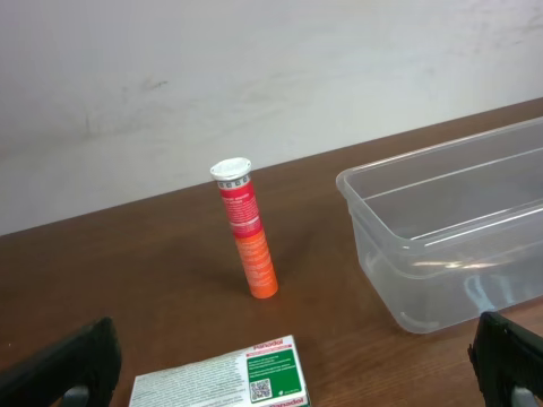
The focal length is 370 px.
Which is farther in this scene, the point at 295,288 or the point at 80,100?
the point at 80,100

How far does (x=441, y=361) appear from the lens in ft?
0.854

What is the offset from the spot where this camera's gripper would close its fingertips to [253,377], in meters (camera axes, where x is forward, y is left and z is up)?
(0.157, 0.018, -0.085)

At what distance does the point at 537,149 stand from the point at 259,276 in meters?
0.310

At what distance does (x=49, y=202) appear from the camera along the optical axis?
621 mm

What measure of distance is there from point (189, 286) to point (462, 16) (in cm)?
60.2

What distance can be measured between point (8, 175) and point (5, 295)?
0.214 meters

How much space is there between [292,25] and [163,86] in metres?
0.217

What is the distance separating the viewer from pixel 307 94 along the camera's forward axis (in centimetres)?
60.7

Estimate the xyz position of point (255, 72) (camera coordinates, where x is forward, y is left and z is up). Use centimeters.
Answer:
(58.0, 2.5, 20.5)

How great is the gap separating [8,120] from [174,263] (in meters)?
0.347

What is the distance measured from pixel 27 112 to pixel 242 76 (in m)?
0.317

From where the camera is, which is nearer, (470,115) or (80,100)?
(80,100)

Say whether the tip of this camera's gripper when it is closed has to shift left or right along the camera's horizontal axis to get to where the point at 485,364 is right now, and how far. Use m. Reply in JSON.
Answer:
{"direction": "right", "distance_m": 0.046}

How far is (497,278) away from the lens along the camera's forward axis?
0.835 feet

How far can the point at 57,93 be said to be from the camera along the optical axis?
21.77 inches

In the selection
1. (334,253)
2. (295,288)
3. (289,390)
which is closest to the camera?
(289,390)

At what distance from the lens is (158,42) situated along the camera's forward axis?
0.543 metres

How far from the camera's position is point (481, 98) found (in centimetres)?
65.7

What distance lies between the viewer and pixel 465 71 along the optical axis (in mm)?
631

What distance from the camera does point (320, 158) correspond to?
0.628 meters

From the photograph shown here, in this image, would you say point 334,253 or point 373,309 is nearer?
point 373,309

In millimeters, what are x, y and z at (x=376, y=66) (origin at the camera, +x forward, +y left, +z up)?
(603, -176, 230)

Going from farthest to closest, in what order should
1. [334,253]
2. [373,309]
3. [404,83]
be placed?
[404,83]
[334,253]
[373,309]

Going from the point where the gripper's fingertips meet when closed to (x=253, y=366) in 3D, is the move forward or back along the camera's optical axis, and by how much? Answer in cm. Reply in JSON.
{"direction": "forward", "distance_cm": 16.4}

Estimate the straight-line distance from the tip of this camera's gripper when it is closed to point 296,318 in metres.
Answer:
0.246

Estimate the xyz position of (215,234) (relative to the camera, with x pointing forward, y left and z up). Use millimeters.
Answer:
(485, 71, -41)
